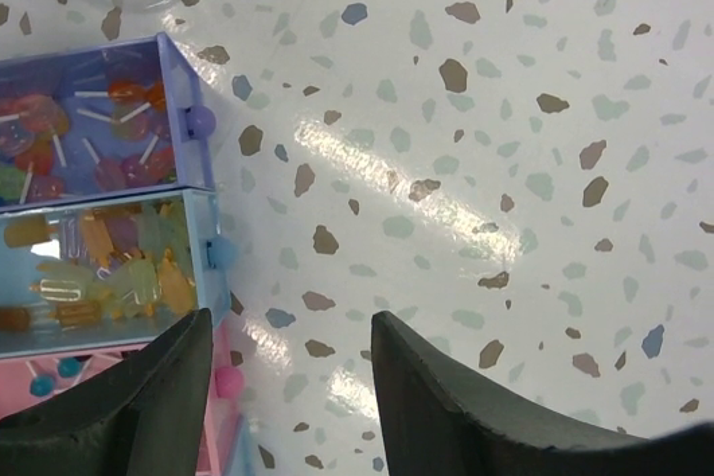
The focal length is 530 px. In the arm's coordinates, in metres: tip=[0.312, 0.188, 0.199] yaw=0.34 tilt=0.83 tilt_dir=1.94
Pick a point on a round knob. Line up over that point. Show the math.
Round knob: pixel (227, 377)
Where the gripper would land: (302, 273)
Error right in the picture ≈ -0.041 m
Error up in the picture ≈ -0.056 m
Picture right, in the arm's axes = (cos(yaw), sin(yaw)) = (cos(0.34), sin(0.34)) = (0.943, 0.333)
Picture up, in the arm's axes = (-sin(yaw), cos(yaw)) = (-0.333, 0.943)
Move = error right × picture right + error up × picture up = -0.041 × (0.943, 0.333) + (-0.056) × (-0.333, 0.943) = (-0.020, -0.066) m
New position = tip + move = (0.312, 0.188) + (-0.020, -0.066) = (0.292, 0.122) m
Length of the move = √((-0.020)² + (-0.066)²) = 0.069 m
Lined up before moving (within 0.02 m)? 0.069 ≥ 0.02, so no
